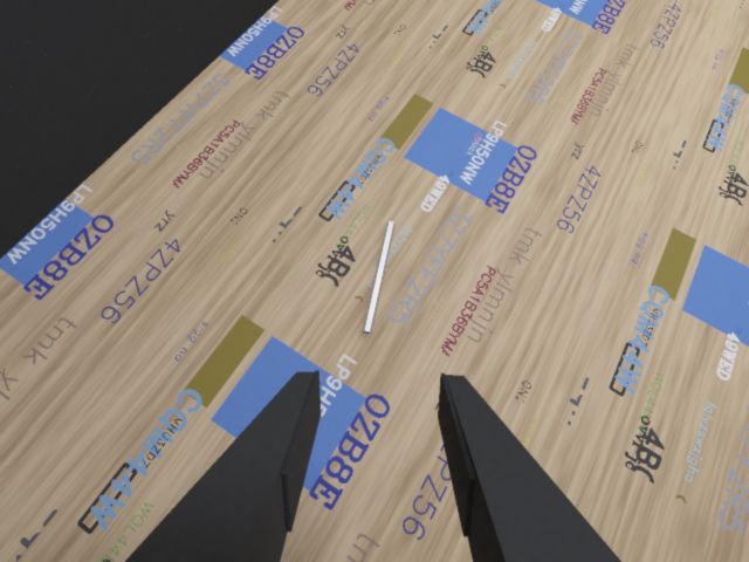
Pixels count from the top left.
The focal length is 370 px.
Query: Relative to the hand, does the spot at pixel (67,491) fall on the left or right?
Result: Left
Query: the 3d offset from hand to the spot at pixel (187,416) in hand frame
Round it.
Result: Left: 0.09 metres, down: 0.06 metres, forward: 0.07 metres
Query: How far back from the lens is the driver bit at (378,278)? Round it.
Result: About 0.20 metres
